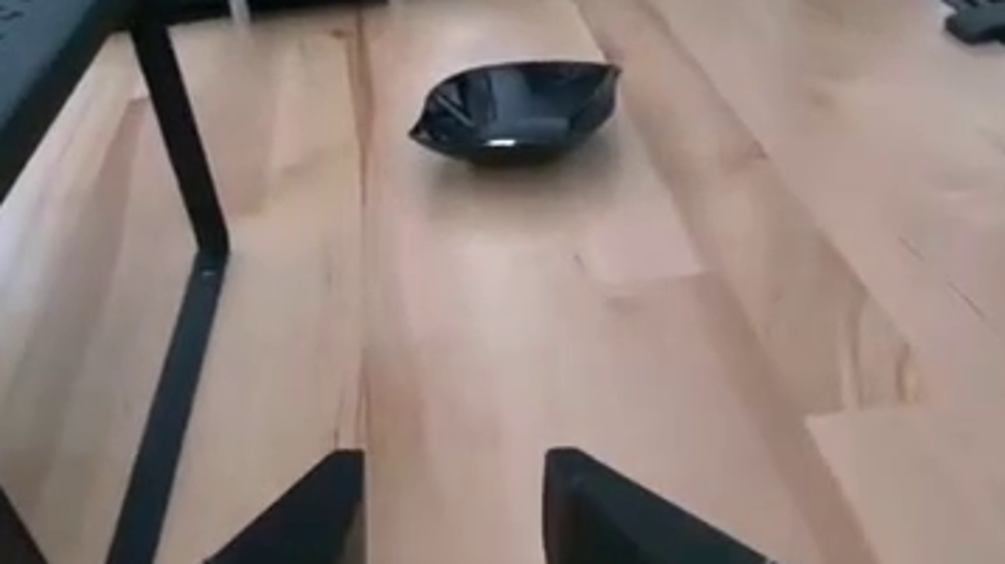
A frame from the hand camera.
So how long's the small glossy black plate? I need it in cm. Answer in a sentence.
That's around 9 centimeters.

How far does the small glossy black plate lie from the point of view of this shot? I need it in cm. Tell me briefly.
About 44 centimeters from the camera.

